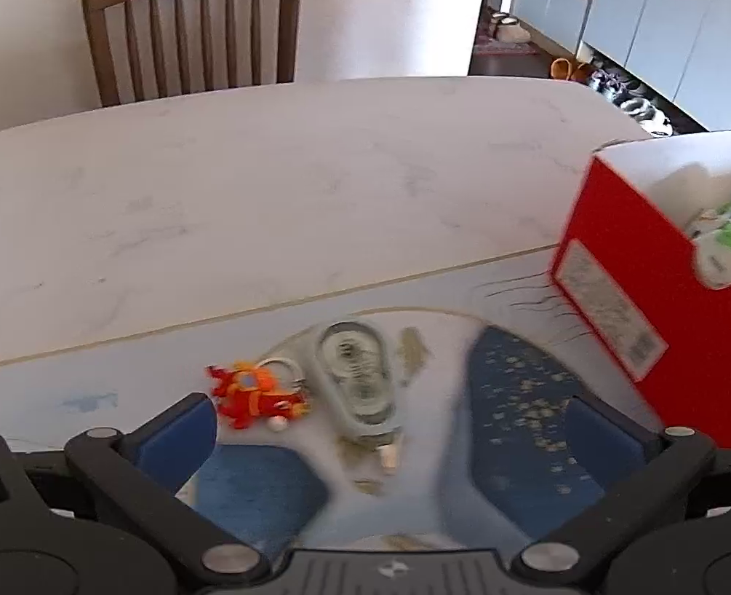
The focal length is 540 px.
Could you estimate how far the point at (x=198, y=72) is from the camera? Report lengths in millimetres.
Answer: 1095
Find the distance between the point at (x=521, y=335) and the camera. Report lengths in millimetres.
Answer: 353
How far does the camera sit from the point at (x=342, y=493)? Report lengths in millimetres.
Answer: 271
